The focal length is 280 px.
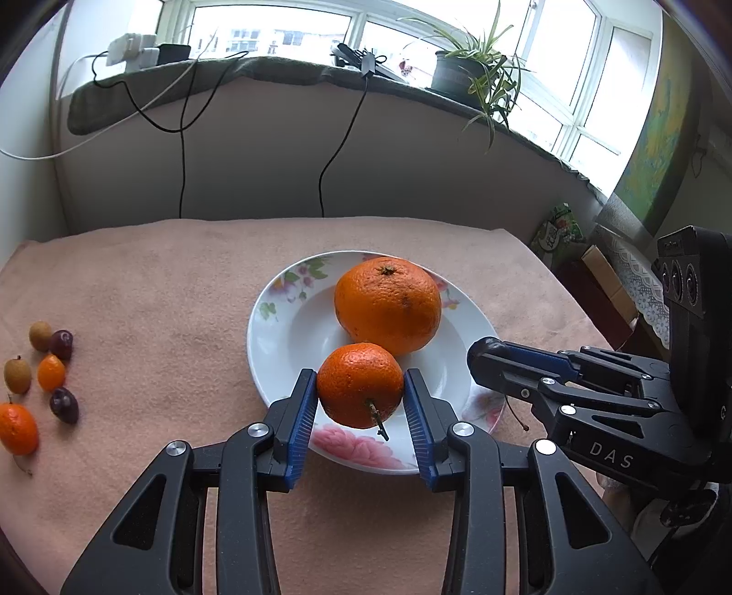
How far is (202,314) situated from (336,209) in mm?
340

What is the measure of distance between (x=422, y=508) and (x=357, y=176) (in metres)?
0.458

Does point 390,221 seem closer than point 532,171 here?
Yes

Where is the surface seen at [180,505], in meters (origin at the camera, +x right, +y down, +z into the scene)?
(-0.043, 0.048, 0.044)

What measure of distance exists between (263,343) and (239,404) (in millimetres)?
42

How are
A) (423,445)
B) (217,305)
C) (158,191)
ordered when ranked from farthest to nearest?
(158,191) → (217,305) → (423,445)

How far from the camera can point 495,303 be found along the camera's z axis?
0.945ft

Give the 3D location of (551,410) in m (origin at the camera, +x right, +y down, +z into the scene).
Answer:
(0.081, 0.045, 0.094)

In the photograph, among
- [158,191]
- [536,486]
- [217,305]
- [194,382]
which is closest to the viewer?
[536,486]

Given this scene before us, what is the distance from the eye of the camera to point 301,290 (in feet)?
0.663

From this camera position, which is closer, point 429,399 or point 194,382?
point 429,399

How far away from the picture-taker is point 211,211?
38.8 centimetres

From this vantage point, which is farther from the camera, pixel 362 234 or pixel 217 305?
pixel 362 234

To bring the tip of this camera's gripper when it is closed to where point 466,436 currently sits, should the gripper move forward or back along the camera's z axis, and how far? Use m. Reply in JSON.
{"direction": "back", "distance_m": 0.058}

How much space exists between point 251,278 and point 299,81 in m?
0.304

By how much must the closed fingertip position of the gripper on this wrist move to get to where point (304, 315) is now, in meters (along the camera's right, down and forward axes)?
(-0.039, -0.027, 0.065)

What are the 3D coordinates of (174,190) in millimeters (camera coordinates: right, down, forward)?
(-287, -176, 338)

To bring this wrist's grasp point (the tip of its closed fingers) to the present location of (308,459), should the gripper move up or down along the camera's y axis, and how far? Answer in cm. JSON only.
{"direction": "down", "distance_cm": 5.1}

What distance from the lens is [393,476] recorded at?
139 mm

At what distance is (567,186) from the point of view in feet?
2.055

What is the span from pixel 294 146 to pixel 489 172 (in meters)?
0.416

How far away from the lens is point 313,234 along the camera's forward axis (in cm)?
29.7

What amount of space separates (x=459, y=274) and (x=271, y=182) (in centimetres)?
30.8

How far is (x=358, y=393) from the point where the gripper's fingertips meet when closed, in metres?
0.028

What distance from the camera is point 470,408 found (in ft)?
0.530

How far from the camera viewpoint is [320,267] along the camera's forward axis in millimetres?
217

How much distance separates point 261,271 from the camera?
9.34 inches
